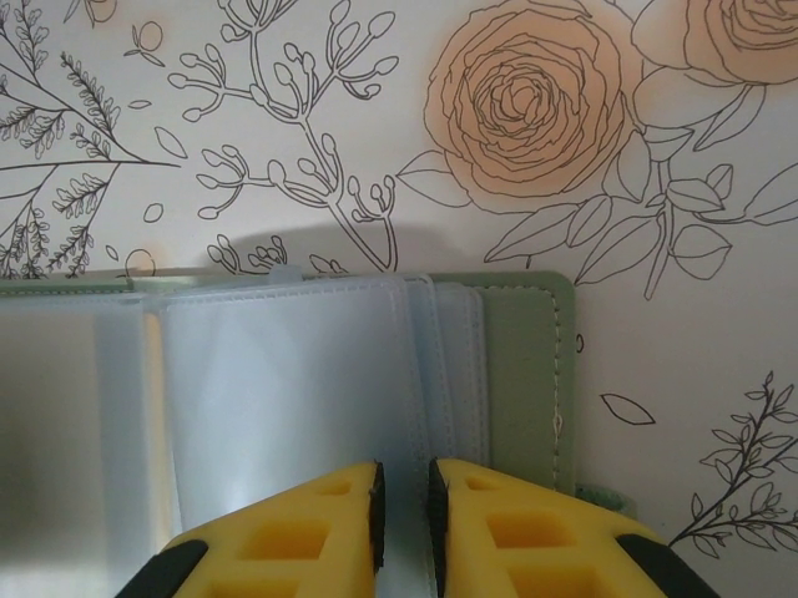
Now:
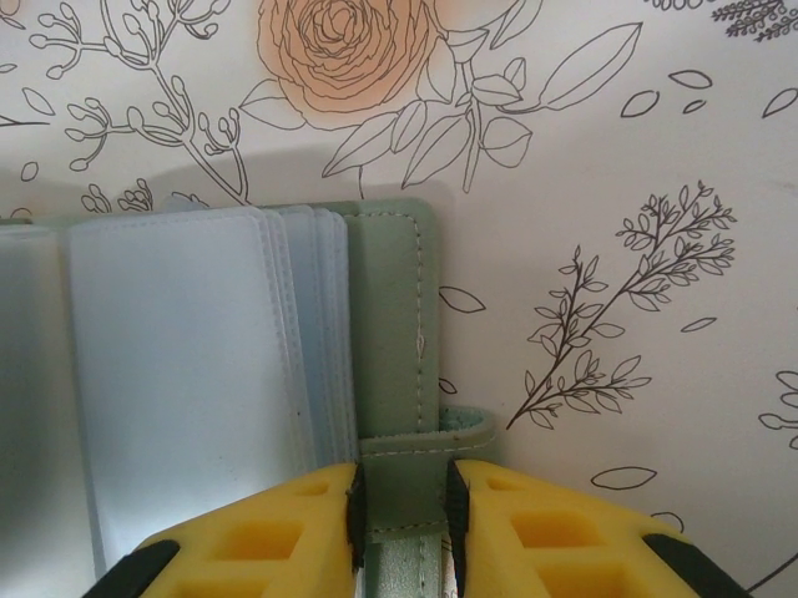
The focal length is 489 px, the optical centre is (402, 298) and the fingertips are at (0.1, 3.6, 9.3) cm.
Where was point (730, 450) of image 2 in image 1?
out of view
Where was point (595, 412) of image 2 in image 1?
[770, 549]
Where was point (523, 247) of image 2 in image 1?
[705, 364]
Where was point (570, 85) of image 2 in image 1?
[783, 200]
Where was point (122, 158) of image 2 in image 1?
[258, 212]
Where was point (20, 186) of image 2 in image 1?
[141, 226]
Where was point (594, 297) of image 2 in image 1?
[783, 427]
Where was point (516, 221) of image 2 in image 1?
[702, 336]
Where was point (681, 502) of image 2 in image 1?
out of view
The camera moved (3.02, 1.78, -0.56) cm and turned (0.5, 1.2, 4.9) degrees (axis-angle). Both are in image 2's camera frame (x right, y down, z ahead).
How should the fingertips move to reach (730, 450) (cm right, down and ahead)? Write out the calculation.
Match in image 1: out of view, so can't triangulate
Depth by eye ≈ 8.6 cm
Right of the camera = (x - centre x) × depth / focal length = (730 - 402) × 8.6 / 489 = 5.8 cm
Down from the camera = (y - centre y) × depth / focal length = (450 - 298) × 8.6 / 489 = 2.7 cm
From the fingertips = (right, down, depth) - fingertips = (5.8, 2.7, 8.6) - (0.1, 3.6, 9.3) = (5.7, -0.9, -0.7) cm
If I closed now, would that point be between the fingertips? no
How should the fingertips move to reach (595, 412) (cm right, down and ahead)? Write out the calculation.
Match in image 1: (770, 549)
Lens distortion: small
Without the rotation = (770, 549) rotated by (-0.5, -1.2, -4.9) degrees = (776, 519)
Parallax in x = 776 - 595 = 181 px
Pixels from centre = 776 - 402 = 374 px
Depth = (focal length × move right - pixels from centre × move ahead) / parallax = (489 × 3.02 - 374 × (-0.56)) / 181 = (1476.78 - (-209.44)) / 181 = 1686.22 / 181 = 9.3 cm
Right of the camera = (x - centre x) × depth / focal length = (595 - 402) × 9.3 / 489 = 3.7 cm
Down from the camera = (y - centre y) × depth / focal length = (412 - 298) × 9.3 / 489 = 2.2 cm
From the fingertips = (right, down, depth) - fingertips = (3.7, 2.2, 9.3) - (0.1, 3.6, 9.3) = (3.6, -1.4, 0.0) cm
If I closed now, would that point be between the fingertips? maybe
